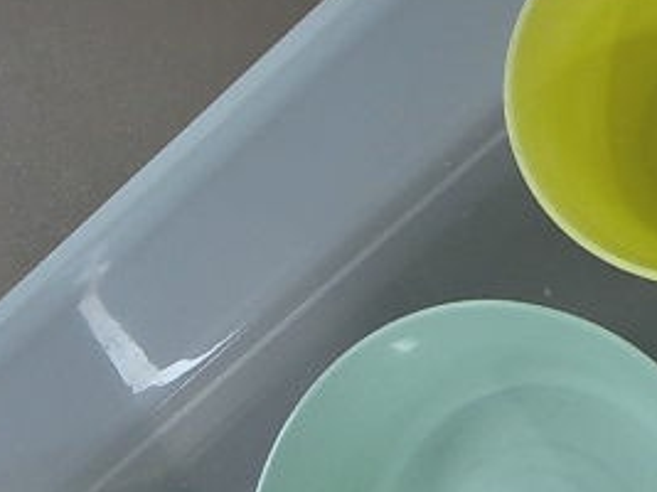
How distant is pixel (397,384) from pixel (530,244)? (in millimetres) 56 mm
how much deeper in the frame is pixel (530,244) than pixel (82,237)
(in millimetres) 59 mm
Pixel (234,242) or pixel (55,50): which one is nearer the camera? pixel (234,242)
